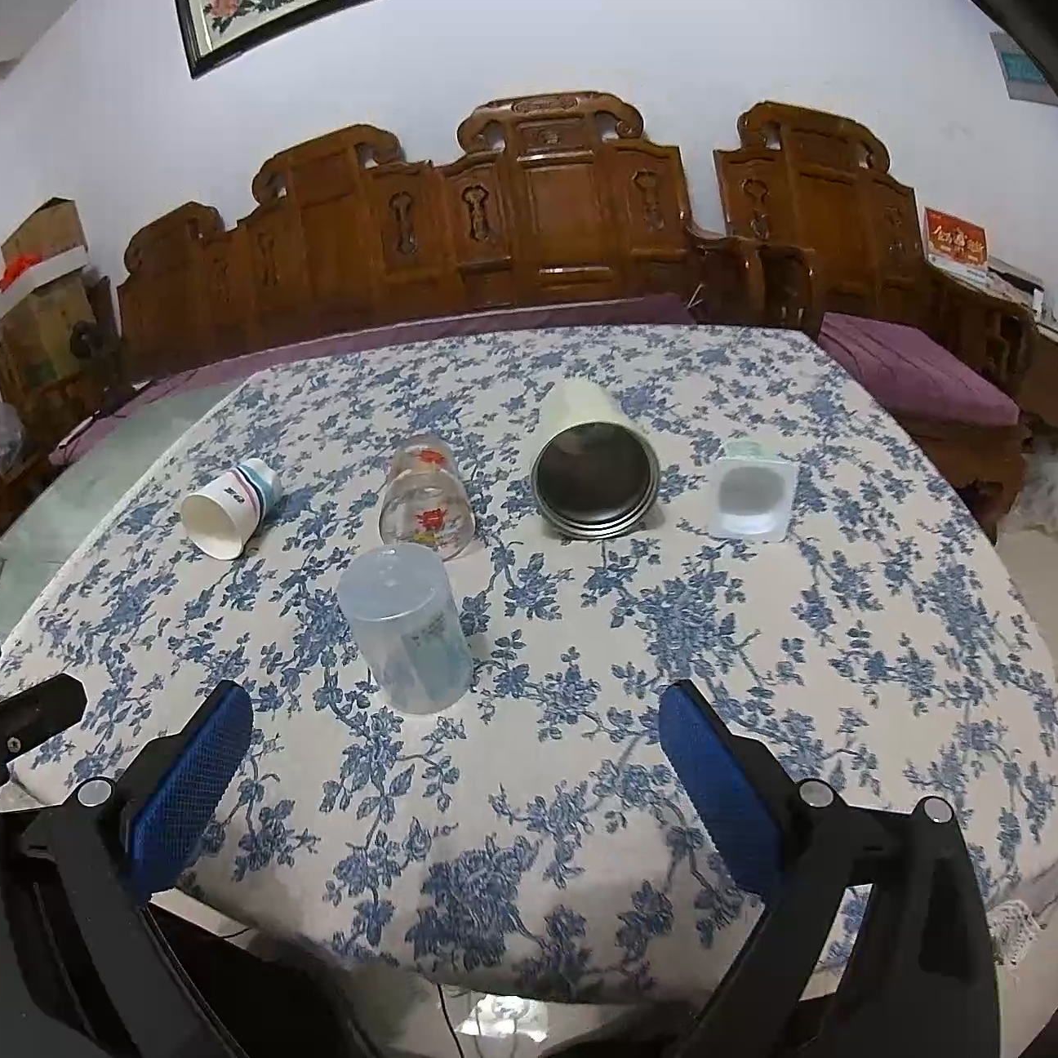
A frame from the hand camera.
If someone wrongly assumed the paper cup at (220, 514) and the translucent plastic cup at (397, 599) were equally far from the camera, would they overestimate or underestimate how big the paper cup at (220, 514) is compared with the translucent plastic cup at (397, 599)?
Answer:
underestimate
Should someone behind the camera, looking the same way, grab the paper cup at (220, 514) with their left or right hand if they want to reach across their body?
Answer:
right
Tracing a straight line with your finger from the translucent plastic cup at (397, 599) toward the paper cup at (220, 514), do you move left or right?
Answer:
left
